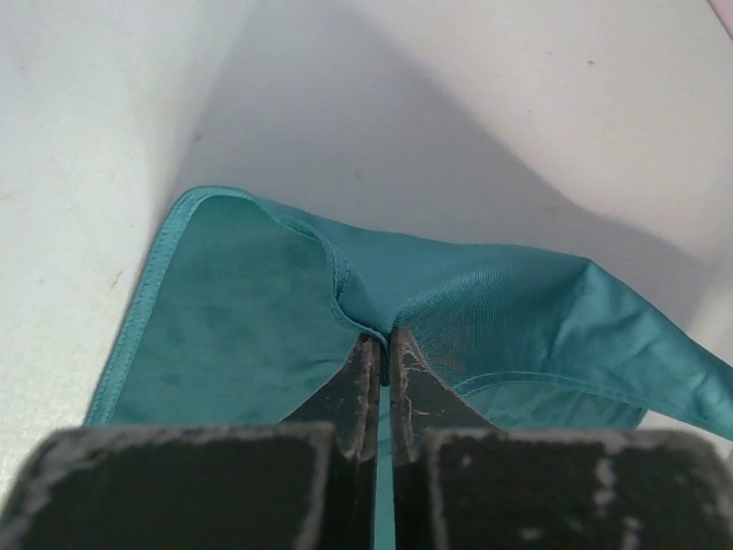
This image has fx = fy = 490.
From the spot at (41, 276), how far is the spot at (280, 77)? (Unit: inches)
about 4.9 in
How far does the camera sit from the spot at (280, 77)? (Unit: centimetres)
about 21.1 cm
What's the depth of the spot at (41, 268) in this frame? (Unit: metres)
about 0.195 m
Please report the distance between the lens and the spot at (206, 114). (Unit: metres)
about 0.203 m
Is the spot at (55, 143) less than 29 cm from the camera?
yep
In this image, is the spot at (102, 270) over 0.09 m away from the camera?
yep
